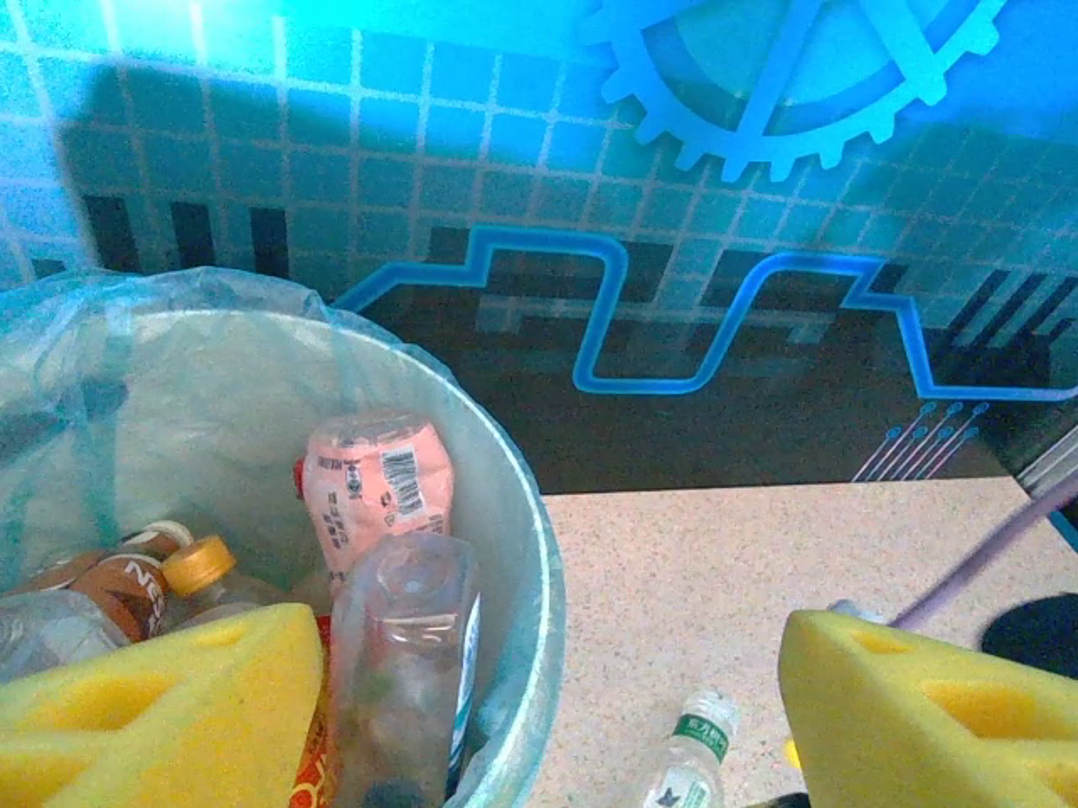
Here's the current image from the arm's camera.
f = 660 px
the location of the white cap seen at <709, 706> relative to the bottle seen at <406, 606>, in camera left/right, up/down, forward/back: 0.18 metres right, 0.16 metres down and 0.28 metres forward
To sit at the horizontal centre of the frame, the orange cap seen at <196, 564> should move right.
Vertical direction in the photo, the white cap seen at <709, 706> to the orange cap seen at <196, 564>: up.
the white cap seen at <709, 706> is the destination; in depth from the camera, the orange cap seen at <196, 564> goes farther
